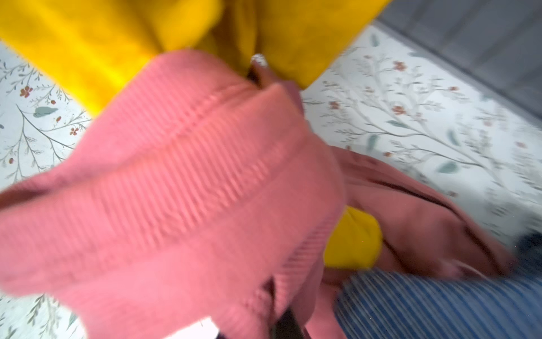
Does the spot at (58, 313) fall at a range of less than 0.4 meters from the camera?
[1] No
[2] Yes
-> [2] Yes
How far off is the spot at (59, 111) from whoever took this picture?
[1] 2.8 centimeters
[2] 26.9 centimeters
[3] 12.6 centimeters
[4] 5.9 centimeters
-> [2] 26.9 centimeters
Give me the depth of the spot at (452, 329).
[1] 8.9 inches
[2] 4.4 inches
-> [2] 4.4 inches
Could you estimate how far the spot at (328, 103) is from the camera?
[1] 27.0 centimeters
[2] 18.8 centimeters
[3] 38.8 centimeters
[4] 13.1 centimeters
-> [1] 27.0 centimeters
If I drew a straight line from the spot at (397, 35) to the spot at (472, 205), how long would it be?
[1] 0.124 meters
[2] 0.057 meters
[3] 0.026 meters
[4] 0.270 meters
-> [4] 0.270 meters
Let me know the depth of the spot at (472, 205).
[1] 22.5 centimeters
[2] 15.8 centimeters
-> [1] 22.5 centimeters
